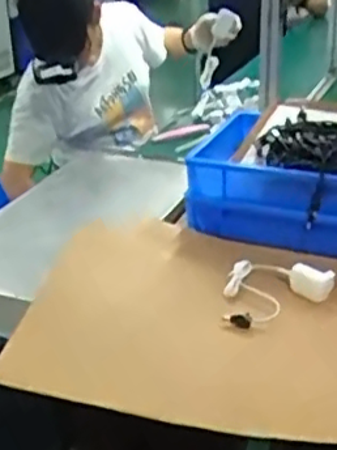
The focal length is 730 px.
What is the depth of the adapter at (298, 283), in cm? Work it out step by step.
Edge pixels: (223, 290), (329, 295)
True size ~ 15.5 cm
Size in the image = sqrt((329 - 223)**2 + (295 - 290)**2) = 106 px
Distance from the camera = focal length * true size / size in the image = 730 * 15.5 / 106 = 106.7 cm
